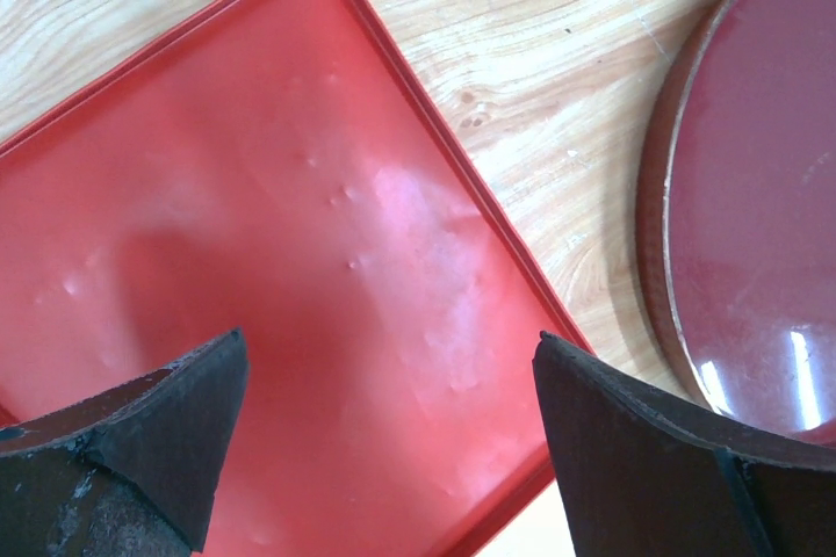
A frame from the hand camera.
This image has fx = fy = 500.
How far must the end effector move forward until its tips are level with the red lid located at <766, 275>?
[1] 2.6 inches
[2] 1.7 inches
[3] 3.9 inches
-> [3] 3.9 inches
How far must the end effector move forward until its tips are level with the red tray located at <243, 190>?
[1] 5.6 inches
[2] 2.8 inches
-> [2] 2.8 inches
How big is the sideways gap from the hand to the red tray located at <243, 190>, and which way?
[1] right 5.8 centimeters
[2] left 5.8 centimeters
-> [2] left 5.8 centimeters
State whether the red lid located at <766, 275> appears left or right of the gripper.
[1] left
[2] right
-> [2] right
